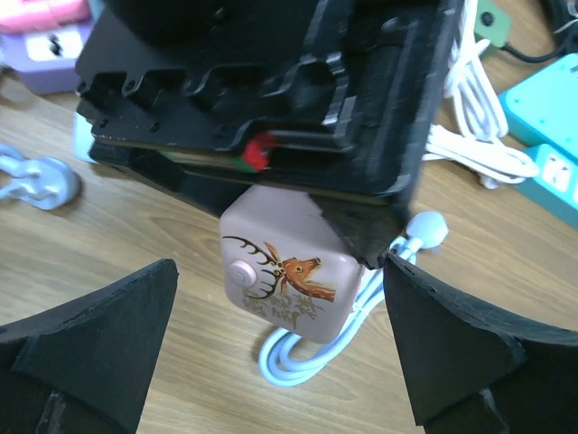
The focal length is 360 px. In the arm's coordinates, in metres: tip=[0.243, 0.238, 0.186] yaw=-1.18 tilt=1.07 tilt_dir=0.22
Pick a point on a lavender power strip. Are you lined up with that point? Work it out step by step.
Lavender power strip: at (41, 56)
Going straight down, the gripper lands at: (278, 265)
Gap right in the image ≈ -0.138 m
Gap up in the image ≈ 0.149 m
Image right, in the arm's axes = (cos(yaw), sin(yaw)) = (cos(-1.18), sin(-1.18)) = (0.381, -0.925)
Image up, in the arm's axes = (-sin(yaw), cos(yaw)) = (0.925, 0.381)
Move = gap right · image right + gap up · image up = -0.138 · (0.381, -0.925) + 0.149 · (0.925, 0.381) = (0.085, 0.184) m
New position = tip + move = (0.243, 0.238) + (0.085, 0.184) = (0.328, 0.422) m
Length of the move = √(0.085² + 0.184²) = 0.203 m
Lined up (within 0.02 m)? 0.203 ≥ 0.02, so no
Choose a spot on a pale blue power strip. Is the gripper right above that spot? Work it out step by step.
Pale blue power strip: at (540, 106)
Going straight down, the gripper lands at: (278, 265)
Gap right in the image ≈ 0.334 m
Gap up in the image ≈ 0.180 m
Image right, in the arm's axes = (cos(yaw), sin(yaw)) = (cos(-1.18), sin(-1.18)) = (0.381, -0.925)
Image up, in the arm's axes = (-sin(yaw), cos(yaw)) = (0.925, 0.381)
Move = gap right · image right + gap up · image up = 0.334 · (0.381, -0.925) + 0.180 · (0.925, 0.381) = (0.294, -0.240) m
New position = tip + move = (0.243, 0.238) + (0.294, -0.240) = (0.537, -0.002) m
Length of the move = √(0.294² + (-0.240)²) = 0.380 m
Lined up (within 0.02 m)? 0.380 ≥ 0.02, so no
